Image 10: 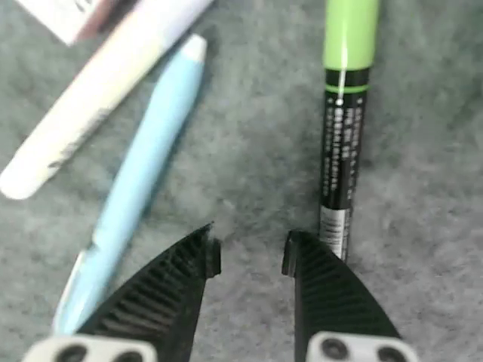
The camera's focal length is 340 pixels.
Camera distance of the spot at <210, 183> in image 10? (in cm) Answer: Estimated at 11 cm.
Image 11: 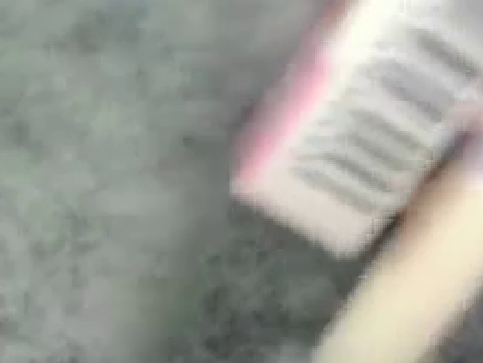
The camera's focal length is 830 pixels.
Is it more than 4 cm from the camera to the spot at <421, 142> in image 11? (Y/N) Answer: Y
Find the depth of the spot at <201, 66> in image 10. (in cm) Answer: Maybe 9 cm.
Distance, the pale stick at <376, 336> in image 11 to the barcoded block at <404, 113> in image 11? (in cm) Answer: ~3 cm
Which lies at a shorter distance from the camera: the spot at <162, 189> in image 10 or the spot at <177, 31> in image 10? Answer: It looks like the spot at <177, 31> in image 10 is nearer.
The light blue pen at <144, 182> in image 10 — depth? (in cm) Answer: It's 11 cm away.
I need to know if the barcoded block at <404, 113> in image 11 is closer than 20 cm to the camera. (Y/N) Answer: Y
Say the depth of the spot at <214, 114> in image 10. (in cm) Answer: Depth: 10 cm.
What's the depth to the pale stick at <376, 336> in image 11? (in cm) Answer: It's about 10 cm away.
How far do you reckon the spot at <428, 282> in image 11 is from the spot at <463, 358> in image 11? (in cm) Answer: My estimate is 2 cm.
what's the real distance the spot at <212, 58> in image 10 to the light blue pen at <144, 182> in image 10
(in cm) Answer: Approximately 4 cm.
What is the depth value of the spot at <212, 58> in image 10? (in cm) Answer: Approximately 10 cm.
